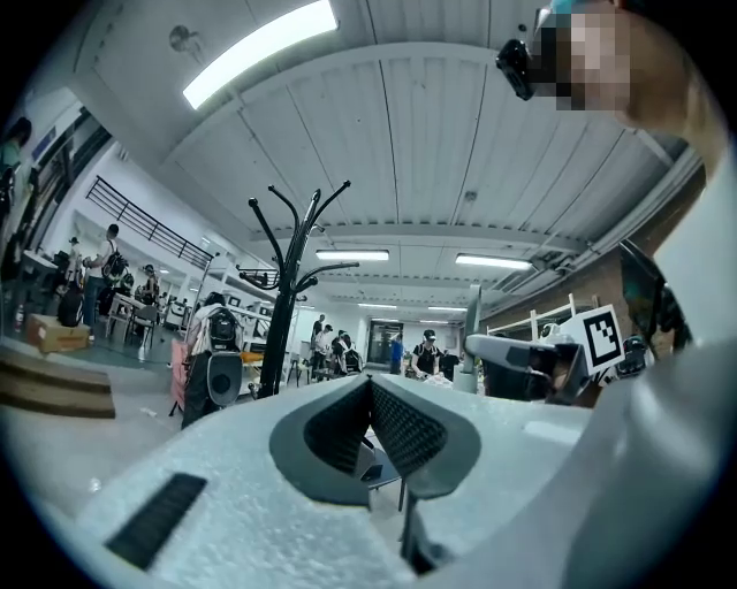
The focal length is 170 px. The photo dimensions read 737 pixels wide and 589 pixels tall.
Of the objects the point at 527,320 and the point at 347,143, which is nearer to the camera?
the point at 347,143

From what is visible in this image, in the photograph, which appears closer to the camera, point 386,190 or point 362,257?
point 386,190

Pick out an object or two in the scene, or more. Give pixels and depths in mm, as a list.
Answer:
- coat rack [280, 299]: 418 mm

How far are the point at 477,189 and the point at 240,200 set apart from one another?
9.817 feet

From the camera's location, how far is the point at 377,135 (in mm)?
1169

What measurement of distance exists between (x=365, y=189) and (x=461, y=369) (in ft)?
6.53

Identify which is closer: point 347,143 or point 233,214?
point 347,143

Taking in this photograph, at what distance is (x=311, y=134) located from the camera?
1.17 meters

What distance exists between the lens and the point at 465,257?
81.84 inches

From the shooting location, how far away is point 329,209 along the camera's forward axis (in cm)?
211.1

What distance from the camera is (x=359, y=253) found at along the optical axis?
2351 millimetres

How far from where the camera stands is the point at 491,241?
2.01 meters

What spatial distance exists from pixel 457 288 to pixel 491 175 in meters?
2.44

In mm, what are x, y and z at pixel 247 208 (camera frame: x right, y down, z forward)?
(-1791, -1224, 2119)

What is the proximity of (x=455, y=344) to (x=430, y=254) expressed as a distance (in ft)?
8.41

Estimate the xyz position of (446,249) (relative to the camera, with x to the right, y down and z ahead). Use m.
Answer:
(1.201, -0.654, 2.504)

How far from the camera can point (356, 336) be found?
3.92 meters

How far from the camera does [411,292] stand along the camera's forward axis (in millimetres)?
3780
